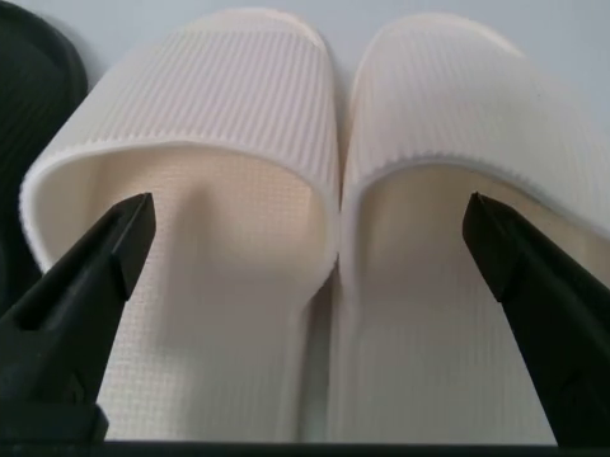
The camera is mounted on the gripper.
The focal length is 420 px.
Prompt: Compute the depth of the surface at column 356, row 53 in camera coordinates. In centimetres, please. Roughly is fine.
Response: roughly 22 cm

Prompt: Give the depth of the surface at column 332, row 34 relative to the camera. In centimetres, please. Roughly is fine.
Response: roughly 21 cm

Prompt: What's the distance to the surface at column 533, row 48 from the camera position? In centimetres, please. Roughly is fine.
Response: roughly 23 cm

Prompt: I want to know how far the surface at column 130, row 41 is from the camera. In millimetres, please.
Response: roughly 207 mm

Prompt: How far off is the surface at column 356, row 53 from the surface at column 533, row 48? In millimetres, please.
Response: roughly 97 mm

